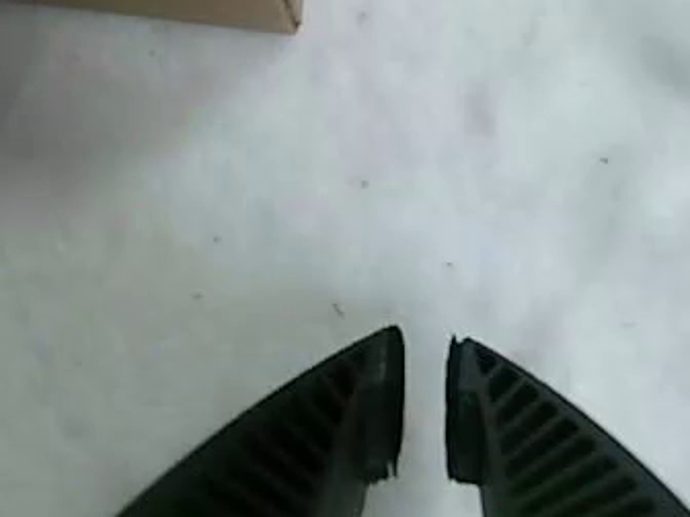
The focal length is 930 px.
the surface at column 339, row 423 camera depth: 11.6 centimeters
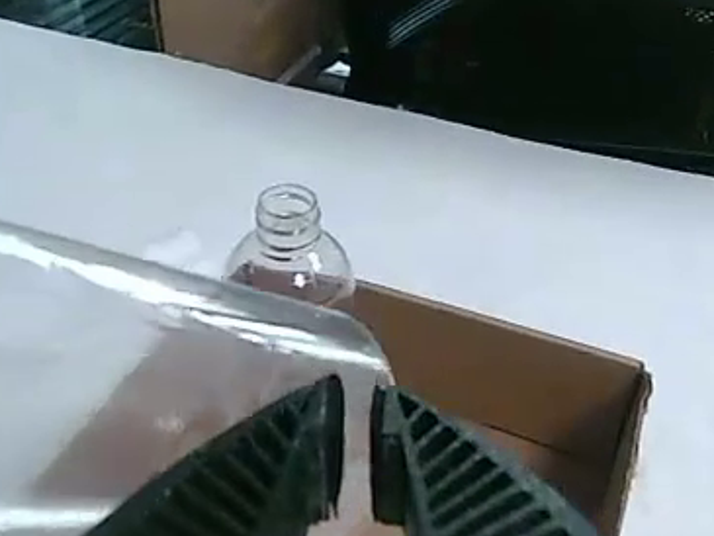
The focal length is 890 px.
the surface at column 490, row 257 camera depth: 43.5 centimeters
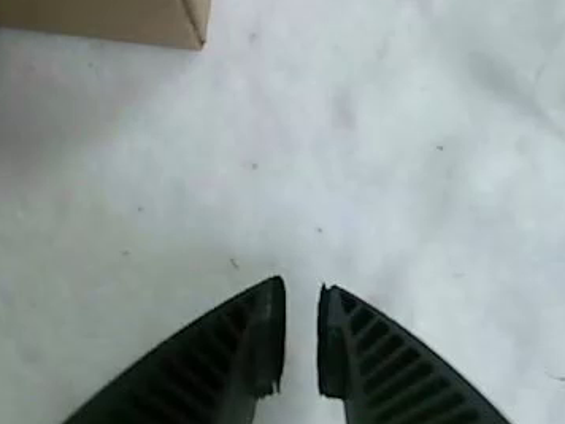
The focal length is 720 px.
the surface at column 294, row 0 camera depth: 15.3 centimeters
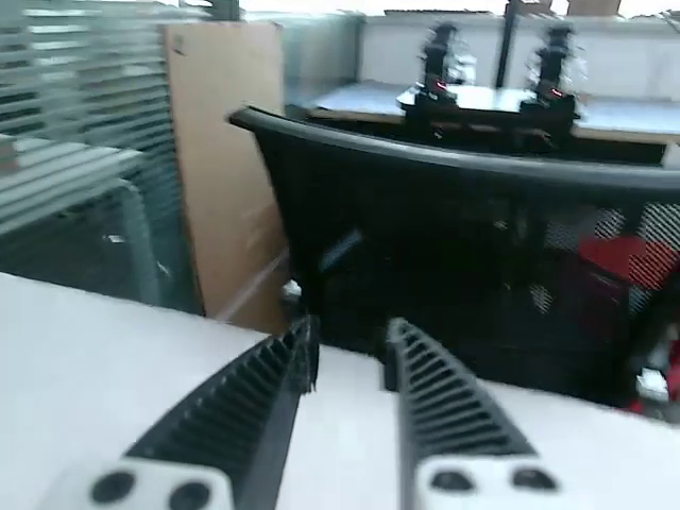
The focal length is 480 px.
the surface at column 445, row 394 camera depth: 9.7 centimeters
